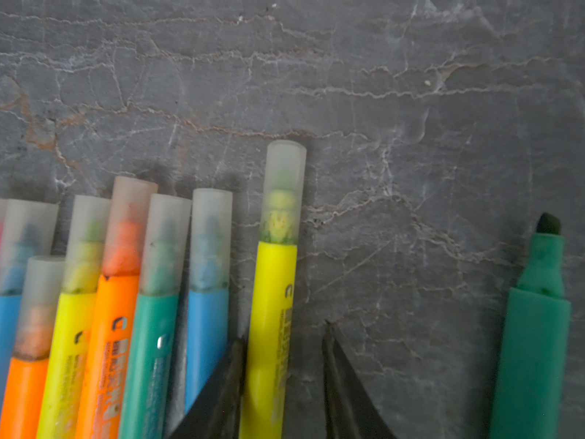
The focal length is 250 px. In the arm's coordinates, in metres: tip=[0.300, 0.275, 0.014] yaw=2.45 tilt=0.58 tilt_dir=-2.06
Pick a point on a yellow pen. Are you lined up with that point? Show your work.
Yellow pen: at (272, 304)
Going straight down, the gripper lands at: (277, 352)
Error right in the image ≈ 0.000 m
Error up in the image ≈ 0.019 m
Image right, in the arm's axes = (cos(yaw), sin(yaw)) = (cos(2.45), sin(2.45)) = (-0.770, 0.638)
Image up, in the arm's axes = (-sin(yaw), cos(yaw)) = (-0.638, -0.770)
Move = error right · image right + error up · image up = 0.000 · (-0.770, 0.638) + 0.019 · (-0.638, -0.770) = (-0.012, -0.015) m
Target = tip + move = (0.300, 0.275) + (-0.012, -0.015) = (0.288, 0.260) m
Distance to move = √((-0.012)² + (-0.015)²) = 0.019 m
Lined up (within 0.02 m)? 0.019 < 0.02, so yes
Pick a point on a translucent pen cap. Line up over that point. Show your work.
Translucent pen cap: at (169, 243)
Going straight down, the gripper lands at: (277, 352)
Error right in the image ≈ -0.041 m
Error up in the image ≈ 0.039 m
Image right, in the arm's axes = (cos(yaw), sin(yaw)) = (cos(2.45), sin(2.45)) = (-0.770, 0.638)
Image up, in the arm's axes = (-sin(yaw), cos(yaw)) = (-0.638, -0.770)
Move = error right · image right + error up · image up = -0.041 · (-0.770, 0.638) + 0.039 · (-0.638, -0.770) = (0.007, -0.056) m
Target = tip + move = (0.300, 0.275) + (0.007, -0.056) = (0.307, 0.219) m
Distance to move = √(0.007² + (-0.056)²) = 0.056 m
Lined up before the move (within 0.02 m)? 0.056 ≥ 0.02, so no
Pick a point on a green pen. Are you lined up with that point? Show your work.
Green pen: at (532, 342)
Going straight down, the gripper lands at: (277, 352)
Error right in the image ≈ 0.085 m
Error up in the image ≈ 0.009 m
Image right, in the arm's axes = (cos(yaw), sin(yaw)) = (cos(2.45), sin(2.45)) = (-0.770, 0.638)
Image up, in the arm's axes = (-sin(yaw), cos(yaw)) = (-0.638, -0.770)
Move = error right · image right + error up · image up = 0.085 · (-0.770, 0.638) + 0.009 · (-0.638, -0.770) = (-0.071, 0.047) m
Target = tip + move = (0.300, 0.275) + (-0.071, 0.047) = (0.229, 0.322) m
Distance to move = √((-0.071)² + 0.047²) = 0.085 m
Lined up (within 0.02 m)? 0.085 ≥ 0.02, so no
